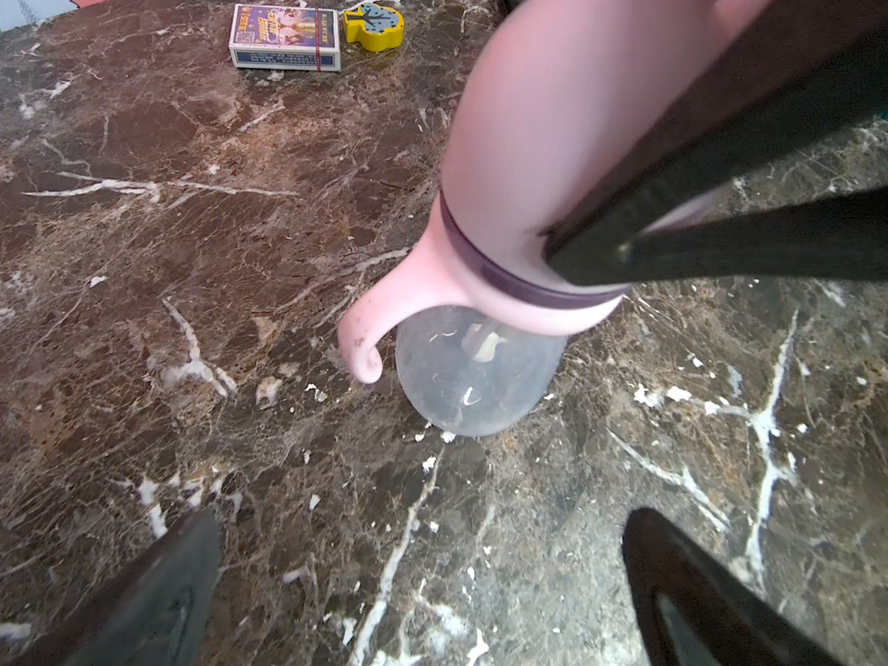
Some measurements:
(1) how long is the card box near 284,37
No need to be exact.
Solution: Roughly 9 cm.
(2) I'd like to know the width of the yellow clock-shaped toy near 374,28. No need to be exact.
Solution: Roughly 5 cm.
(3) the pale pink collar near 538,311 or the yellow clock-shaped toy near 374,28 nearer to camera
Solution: The pale pink collar.
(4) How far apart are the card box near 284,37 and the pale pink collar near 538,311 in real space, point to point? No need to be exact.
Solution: Roughly 34 cm.
